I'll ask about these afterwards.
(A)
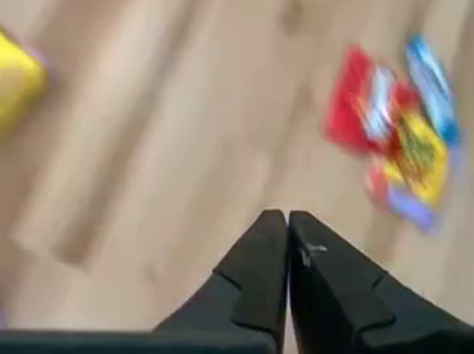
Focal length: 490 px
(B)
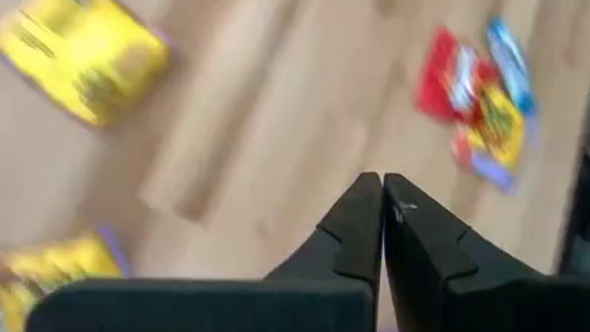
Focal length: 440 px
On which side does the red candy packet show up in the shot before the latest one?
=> right
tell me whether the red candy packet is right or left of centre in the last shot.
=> right
